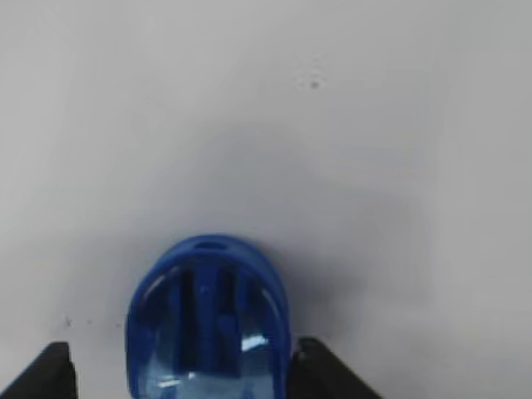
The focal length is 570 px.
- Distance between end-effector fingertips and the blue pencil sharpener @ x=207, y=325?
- about 0.4 inches
